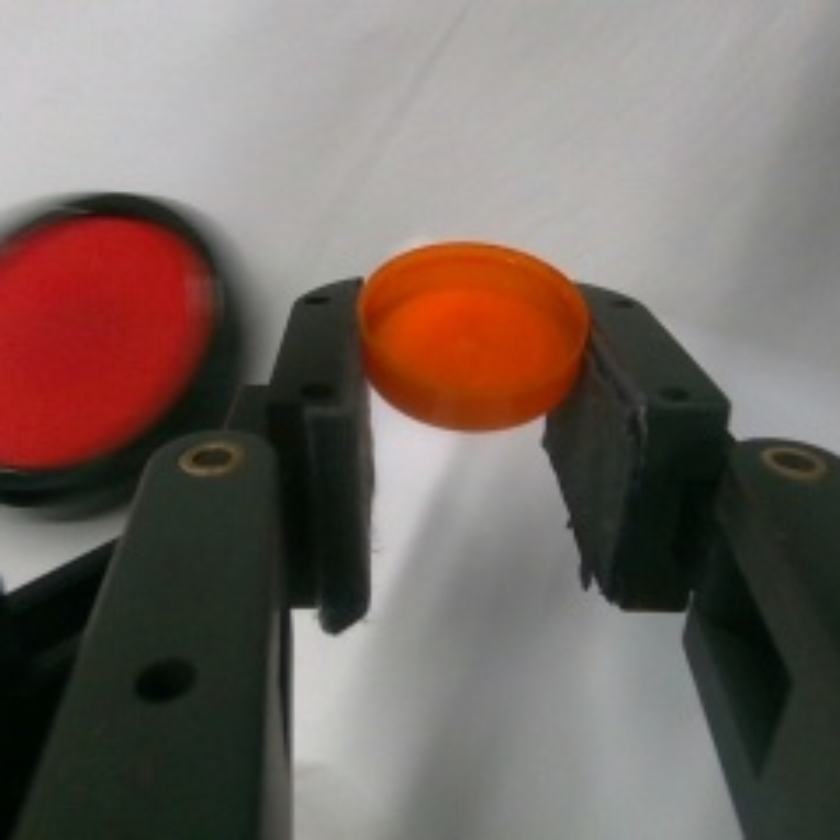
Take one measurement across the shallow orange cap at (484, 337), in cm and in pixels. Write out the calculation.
Actual span: about 2.6 cm
Edges: (362, 337), (586, 337)
Apparent span = 586 - 362 = 224 px
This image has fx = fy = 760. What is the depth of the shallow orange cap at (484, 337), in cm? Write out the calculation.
Distance from the camera = focal length * actual span / apparent span = 760 * 2.6 / 224 = 8.8 cm
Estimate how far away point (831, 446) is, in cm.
12.7
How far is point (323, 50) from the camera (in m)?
0.19
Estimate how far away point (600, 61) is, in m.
0.17
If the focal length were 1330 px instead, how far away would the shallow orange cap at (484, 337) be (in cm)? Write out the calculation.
Distance from the camera = focal length * actual span / apparent span = 1330 * 2.6 / 224 = 15.4 cm
